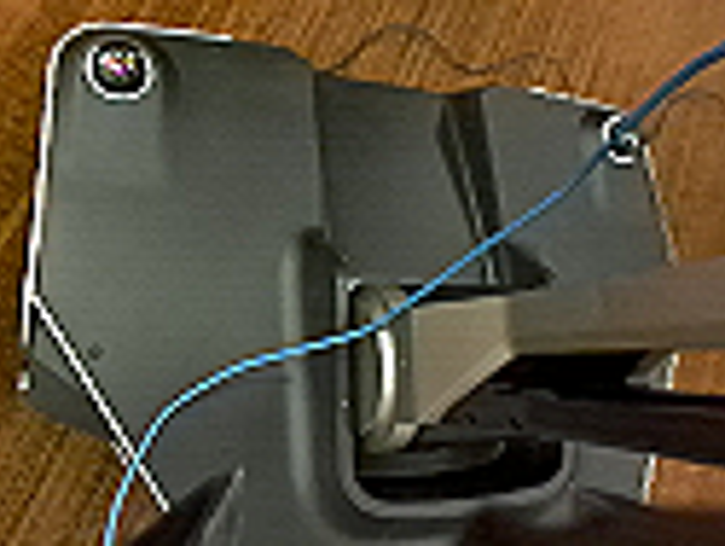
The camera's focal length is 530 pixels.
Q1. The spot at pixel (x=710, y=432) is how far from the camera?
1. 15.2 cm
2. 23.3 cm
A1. 2

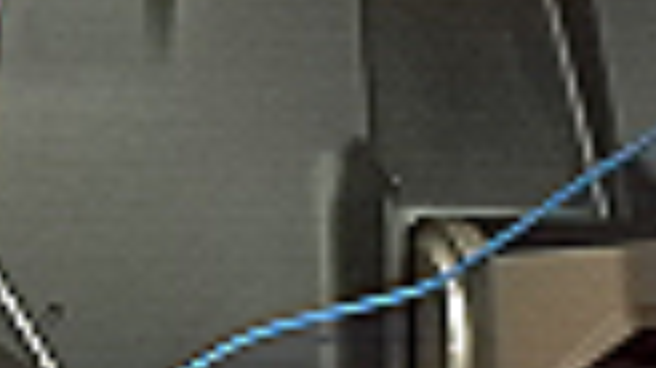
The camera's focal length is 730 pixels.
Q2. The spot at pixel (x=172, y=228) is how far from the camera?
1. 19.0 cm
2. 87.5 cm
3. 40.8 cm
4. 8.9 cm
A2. 3

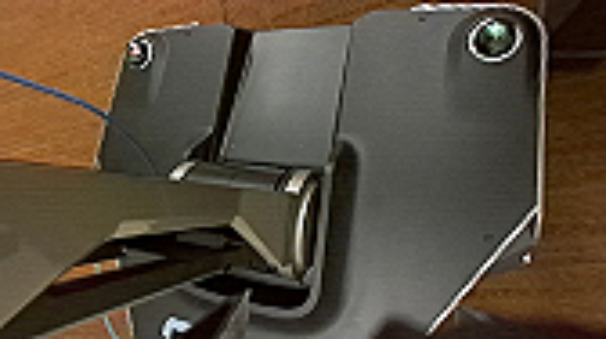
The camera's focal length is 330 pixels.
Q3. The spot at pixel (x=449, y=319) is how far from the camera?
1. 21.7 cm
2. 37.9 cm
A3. 2

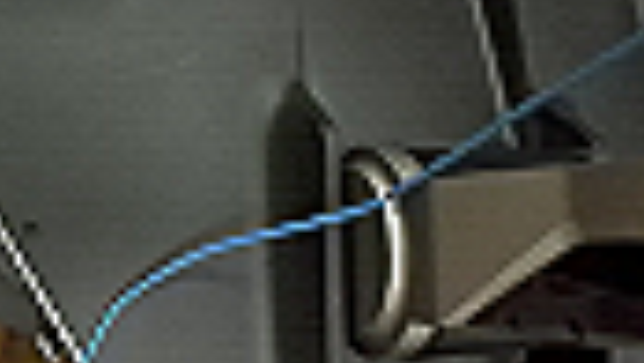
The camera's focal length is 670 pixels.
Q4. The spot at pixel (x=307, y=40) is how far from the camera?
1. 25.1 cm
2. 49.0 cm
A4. 2

